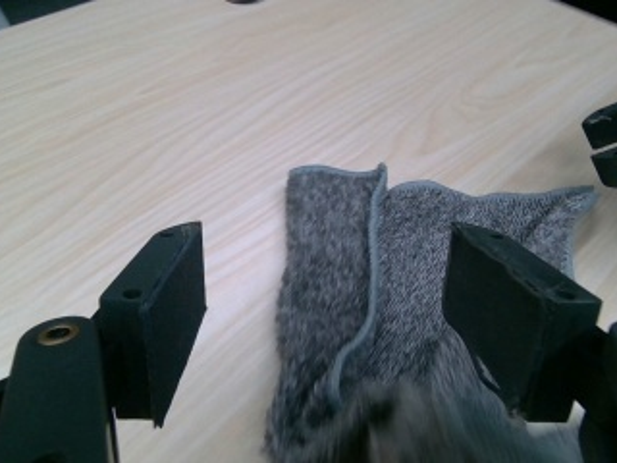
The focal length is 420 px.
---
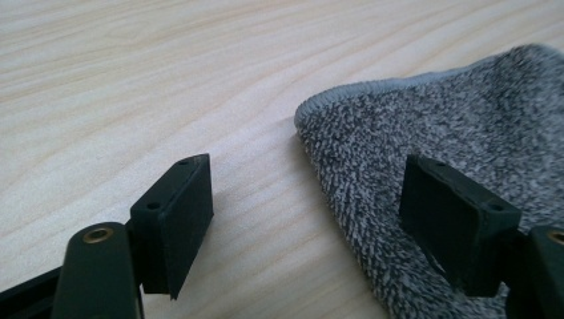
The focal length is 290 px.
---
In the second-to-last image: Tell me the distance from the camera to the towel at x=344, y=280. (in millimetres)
227 mm
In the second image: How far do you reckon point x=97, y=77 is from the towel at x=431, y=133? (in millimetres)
145 mm
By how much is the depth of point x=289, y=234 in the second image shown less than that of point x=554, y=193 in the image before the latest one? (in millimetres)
167 mm
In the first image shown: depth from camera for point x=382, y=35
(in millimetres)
397 mm
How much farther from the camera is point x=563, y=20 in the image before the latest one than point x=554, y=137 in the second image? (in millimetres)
321 mm
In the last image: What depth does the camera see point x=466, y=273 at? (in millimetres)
68 mm
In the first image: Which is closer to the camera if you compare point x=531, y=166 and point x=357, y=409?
Point x=357, y=409
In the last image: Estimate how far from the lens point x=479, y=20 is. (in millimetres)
176 mm
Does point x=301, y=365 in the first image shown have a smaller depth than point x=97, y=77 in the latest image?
No
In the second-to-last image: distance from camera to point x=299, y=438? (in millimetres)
183 mm
